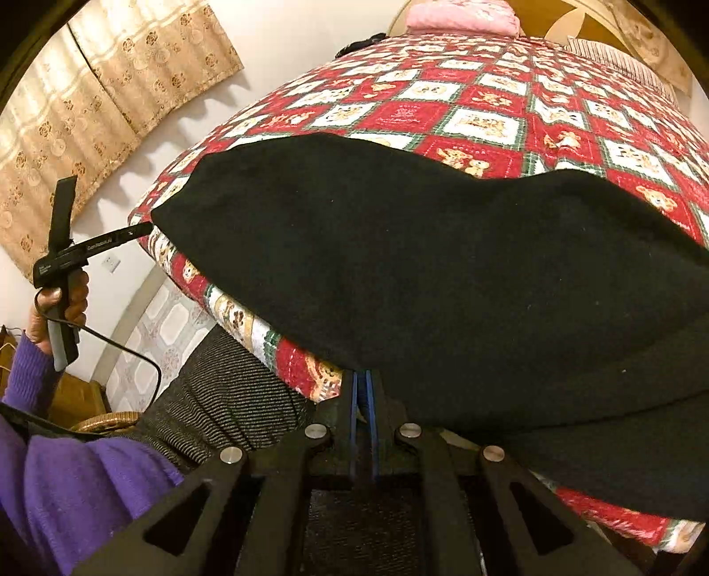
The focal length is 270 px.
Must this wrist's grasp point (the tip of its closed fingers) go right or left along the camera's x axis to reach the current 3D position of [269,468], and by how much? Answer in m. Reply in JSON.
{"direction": "left", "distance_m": 0.024}

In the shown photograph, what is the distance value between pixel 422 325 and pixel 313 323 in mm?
56

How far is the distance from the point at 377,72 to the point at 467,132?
372 millimetres

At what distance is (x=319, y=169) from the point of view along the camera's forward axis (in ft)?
0.621

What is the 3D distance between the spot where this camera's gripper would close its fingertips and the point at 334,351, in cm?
1.9

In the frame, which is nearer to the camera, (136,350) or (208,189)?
(208,189)

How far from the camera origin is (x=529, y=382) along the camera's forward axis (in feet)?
0.310

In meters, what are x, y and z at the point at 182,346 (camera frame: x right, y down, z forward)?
(-0.752, 0.177, 0.992)

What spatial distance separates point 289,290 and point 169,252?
0.703 ft

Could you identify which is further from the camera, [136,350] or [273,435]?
[136,350]

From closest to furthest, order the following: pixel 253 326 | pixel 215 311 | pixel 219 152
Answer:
pixel 253 326, pixel 215 311, pixel 219 152

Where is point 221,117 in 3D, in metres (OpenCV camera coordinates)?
(-0.771, -1.069, 1.133)

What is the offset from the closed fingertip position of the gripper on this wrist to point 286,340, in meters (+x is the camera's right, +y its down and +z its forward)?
(-0.042, -0.016, 0.024)

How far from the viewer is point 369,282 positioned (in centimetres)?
14.1

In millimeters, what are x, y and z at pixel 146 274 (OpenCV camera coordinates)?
(-1165, -169, 1164)

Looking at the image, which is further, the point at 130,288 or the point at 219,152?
the point at 130,288

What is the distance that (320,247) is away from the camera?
6.32 inches

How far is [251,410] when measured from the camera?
0.206 m

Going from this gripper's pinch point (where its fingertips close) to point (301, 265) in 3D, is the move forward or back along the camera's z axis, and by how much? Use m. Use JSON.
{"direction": "forward", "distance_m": 0.030}

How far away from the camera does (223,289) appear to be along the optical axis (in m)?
0.182

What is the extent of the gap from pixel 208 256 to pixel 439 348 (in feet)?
0.620

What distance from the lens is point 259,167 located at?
0.739ft

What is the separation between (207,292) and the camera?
199 mm

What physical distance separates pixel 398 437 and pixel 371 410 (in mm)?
17

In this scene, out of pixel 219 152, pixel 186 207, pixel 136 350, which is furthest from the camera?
pixel 136 350

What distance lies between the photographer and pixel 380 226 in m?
0.152

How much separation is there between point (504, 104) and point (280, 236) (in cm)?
32.1
